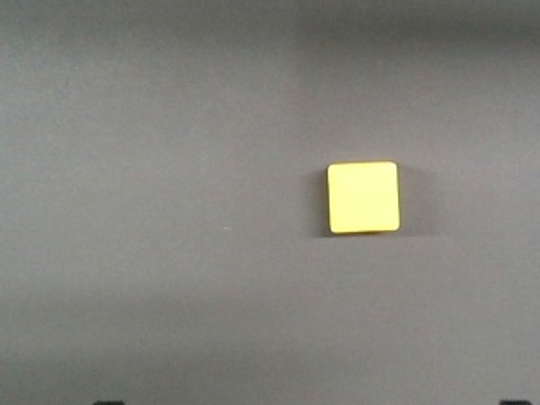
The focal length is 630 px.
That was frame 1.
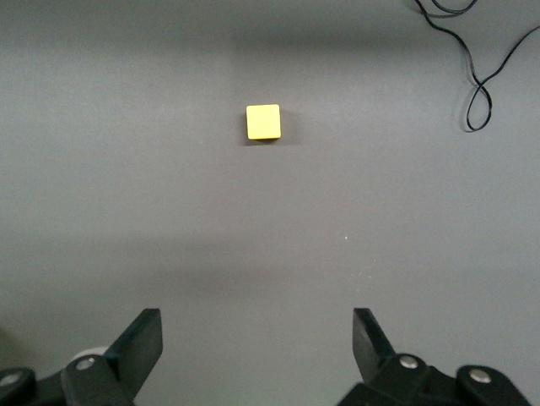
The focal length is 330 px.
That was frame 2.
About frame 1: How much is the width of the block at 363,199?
5.1 centimetres.
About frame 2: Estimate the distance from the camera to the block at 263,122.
50.2 centimetres.
